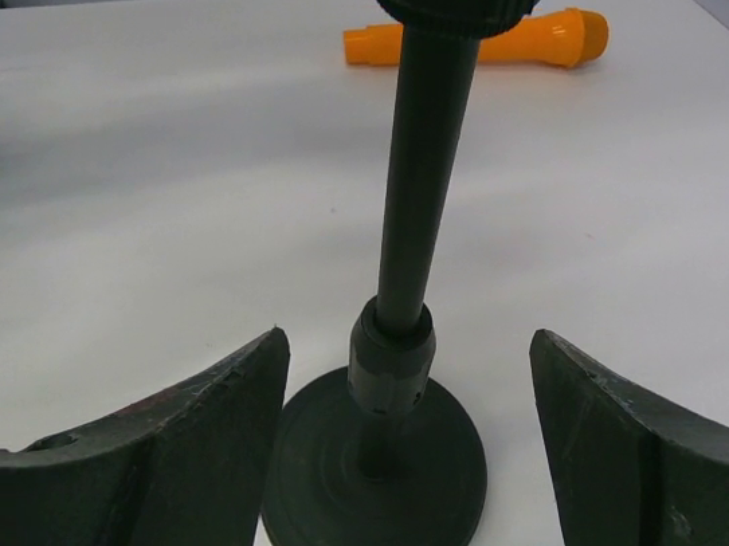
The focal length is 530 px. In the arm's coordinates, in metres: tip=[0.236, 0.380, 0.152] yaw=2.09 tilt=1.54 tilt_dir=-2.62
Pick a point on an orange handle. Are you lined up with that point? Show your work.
Orange handle: at (572, 36)
Going straight down, the gripper lands at: (411, 343)
Offset right in the picture: about 0.143 m
Offset up in the picture: about 0.362 m
Picture right, in the arm's axes = (cos(yaw), sin(yaw)) = (cos(2.09), sin(2.09)) = (-0.496, 0.868)
Picture up, in the arm's axes = (-sin(yaw), cos(yaw)) = (-0.868, -0.496)
Move = offset right * picture right + offset up * picture up = 0.143 * (-0.496, 0.868) + 0.362 * (-0.868, -0.496) = (-0.385, -0.055) m
Goal = tip + move = (0.236, 0.380) + (-0.385, -0.055) = (-0.149, 0.325) m
Length of the move = sqrt((-0.385)^2 + (-0.055)^2) = 0.389 m
Lined up (within 0.02 m)? 0.389 >= 0.02, so no
